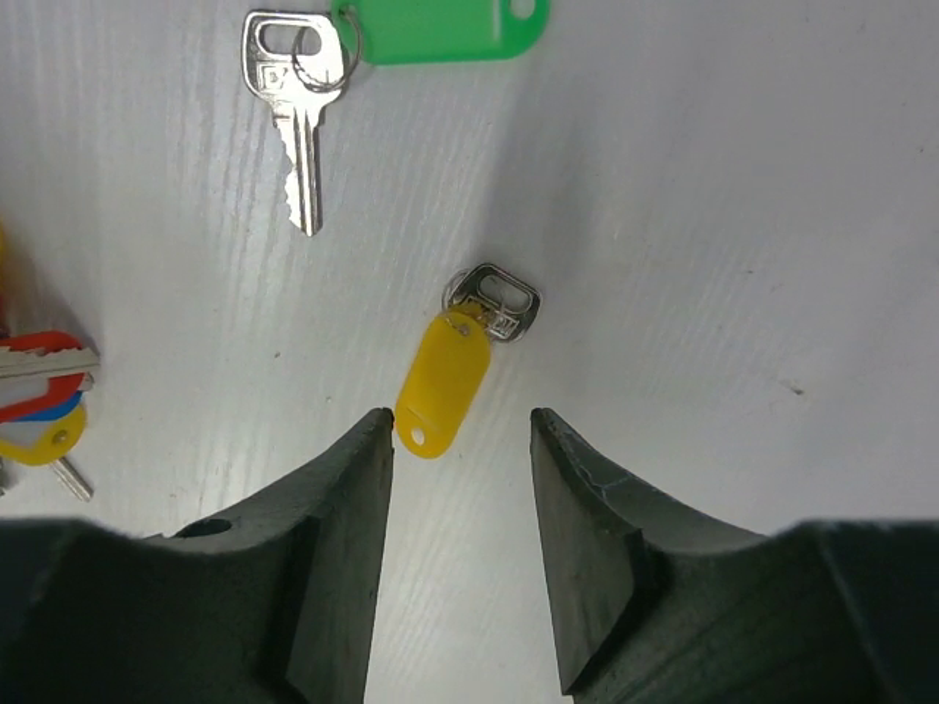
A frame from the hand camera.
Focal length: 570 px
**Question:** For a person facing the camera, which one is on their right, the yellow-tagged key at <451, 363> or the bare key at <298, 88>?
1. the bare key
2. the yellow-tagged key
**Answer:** 1

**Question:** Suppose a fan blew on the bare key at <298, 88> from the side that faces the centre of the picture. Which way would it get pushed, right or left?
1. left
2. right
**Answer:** 1

